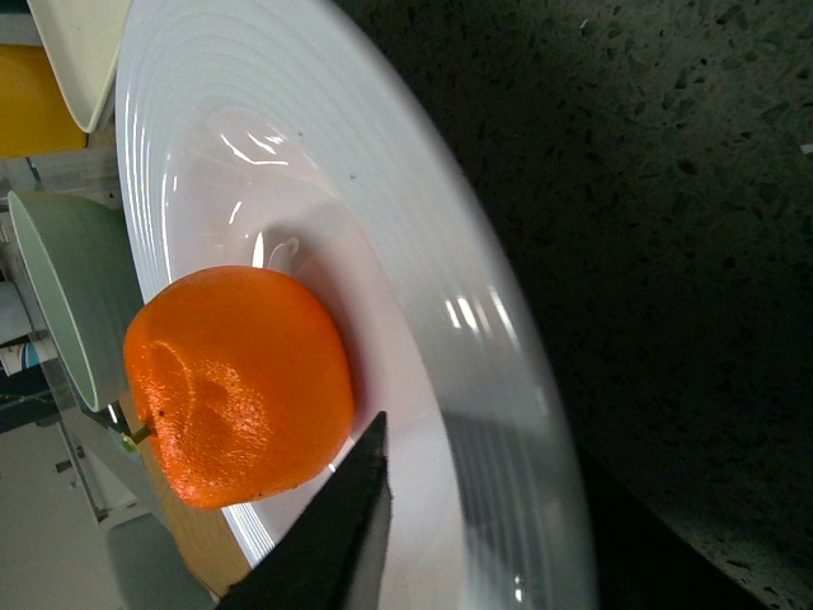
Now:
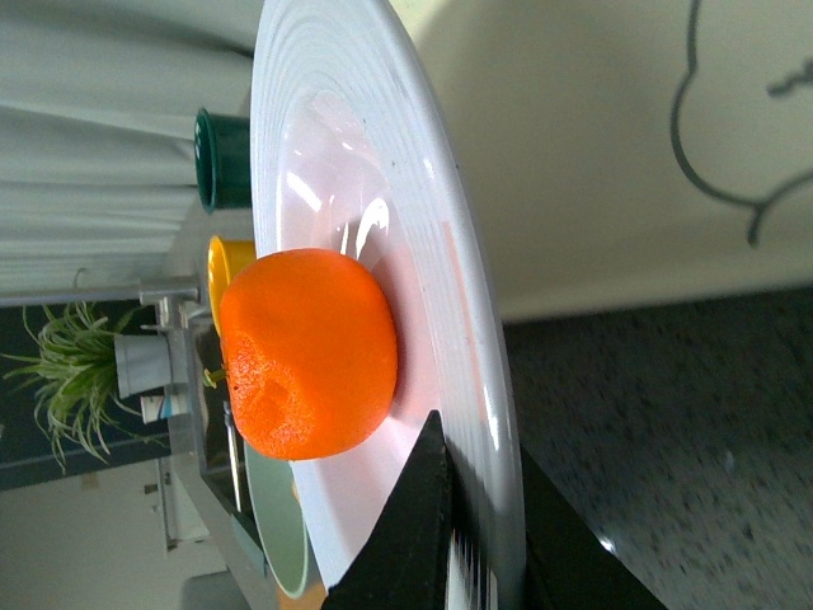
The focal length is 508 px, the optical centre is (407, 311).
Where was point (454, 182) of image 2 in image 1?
moved
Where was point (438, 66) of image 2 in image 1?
out of view
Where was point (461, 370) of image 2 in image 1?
moved
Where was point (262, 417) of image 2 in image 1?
moved
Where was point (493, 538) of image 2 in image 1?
on the gripper
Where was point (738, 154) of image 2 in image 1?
out of view
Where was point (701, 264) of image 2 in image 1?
out of view
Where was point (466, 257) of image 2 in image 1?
moved
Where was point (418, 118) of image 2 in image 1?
moved
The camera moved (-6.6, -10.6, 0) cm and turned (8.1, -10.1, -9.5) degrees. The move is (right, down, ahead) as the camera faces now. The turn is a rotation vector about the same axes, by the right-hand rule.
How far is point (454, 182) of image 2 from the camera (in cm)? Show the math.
Match in image 1: it moved, so can't triangulate
Estimated depth ≈ 6.6 cm
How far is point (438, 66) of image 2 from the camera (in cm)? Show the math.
Match in image 1: out of view, so can't triangulate
Estimated depth ≈ 21.6 cm
